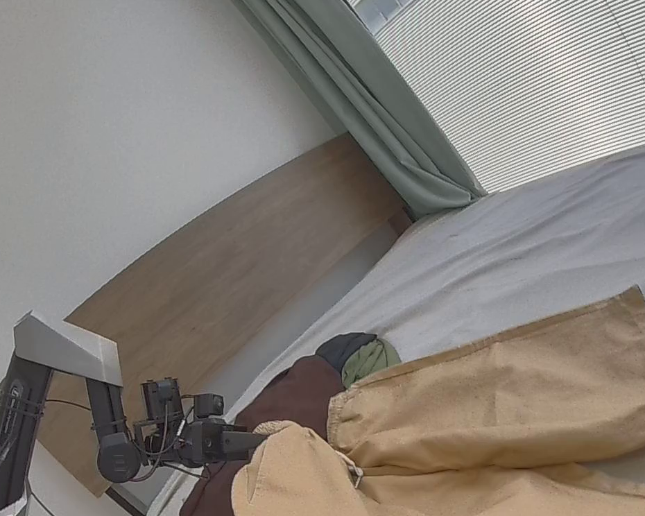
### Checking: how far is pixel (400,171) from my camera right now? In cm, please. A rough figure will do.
~135 centimeters

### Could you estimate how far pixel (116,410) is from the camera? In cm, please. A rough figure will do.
~43 centimeters

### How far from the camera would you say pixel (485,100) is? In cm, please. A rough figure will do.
~116 centimeters

